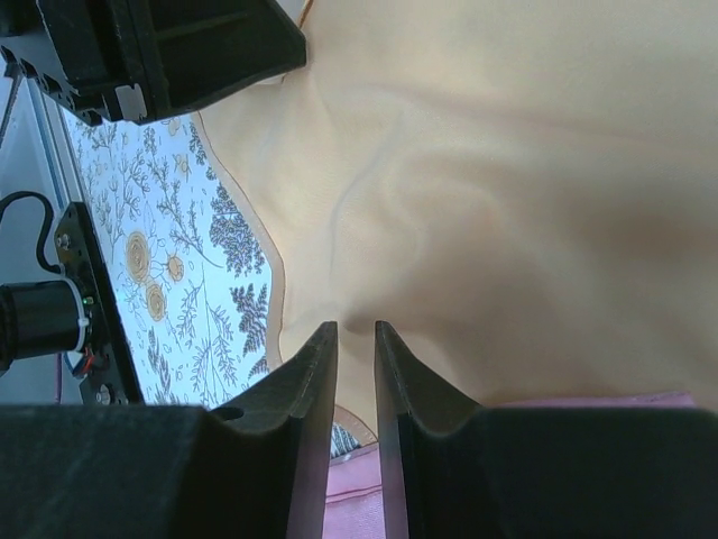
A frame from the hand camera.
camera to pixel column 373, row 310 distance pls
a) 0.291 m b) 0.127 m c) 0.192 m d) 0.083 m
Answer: c
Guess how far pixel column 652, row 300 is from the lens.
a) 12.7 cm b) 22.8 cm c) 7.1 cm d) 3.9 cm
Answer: a
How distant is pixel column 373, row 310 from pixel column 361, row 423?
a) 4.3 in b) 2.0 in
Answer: b
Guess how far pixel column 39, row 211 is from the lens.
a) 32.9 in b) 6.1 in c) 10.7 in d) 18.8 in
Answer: d
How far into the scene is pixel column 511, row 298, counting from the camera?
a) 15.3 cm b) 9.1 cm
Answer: a
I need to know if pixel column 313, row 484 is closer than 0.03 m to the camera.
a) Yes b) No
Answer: b
